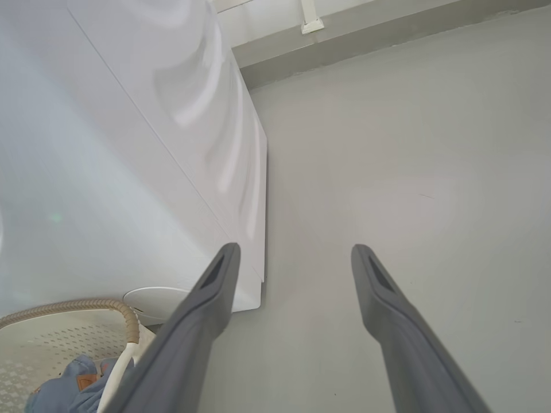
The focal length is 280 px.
Q: Verify: the surface at (395, 250) has smaller depth from the camera than the surface at (276, 378).
A: No.
Q: Which is closer: the basket, the surface at (538, 99)?
A: Looks like the basket.
Q: What's the 3D distance the washing machine at (93, 143) to the surface at (26, 100)?
A: That's roughly 4.0 cm.
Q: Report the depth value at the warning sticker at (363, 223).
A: No warning sticker in view, so I can't say.
Q: Give a pixel on the wall skirting, and its distance along the optical axis in centimetres.
A: (379, 39), 85.9 cm
